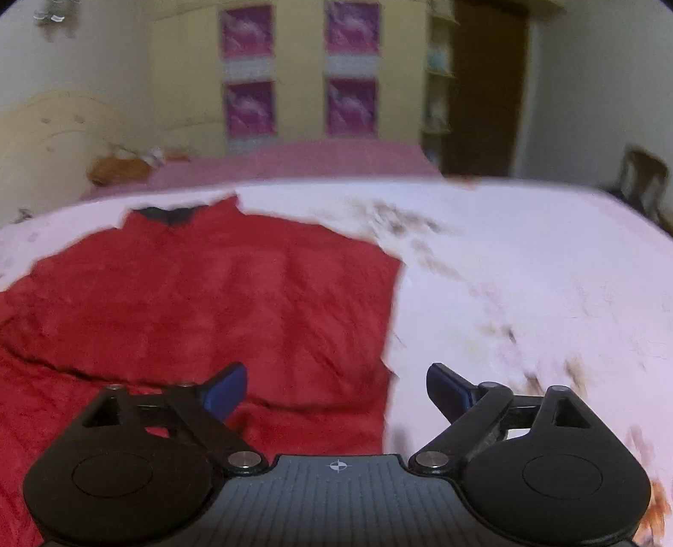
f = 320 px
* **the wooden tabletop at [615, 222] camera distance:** Not in frame.
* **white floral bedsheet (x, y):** [530, 268]
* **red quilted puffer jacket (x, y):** [218, 294]
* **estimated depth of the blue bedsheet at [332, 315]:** Not in the image.
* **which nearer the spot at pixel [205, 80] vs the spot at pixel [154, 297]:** The spot at pixel [154, 297].
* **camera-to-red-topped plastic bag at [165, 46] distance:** No red-topped plastic bag visible.
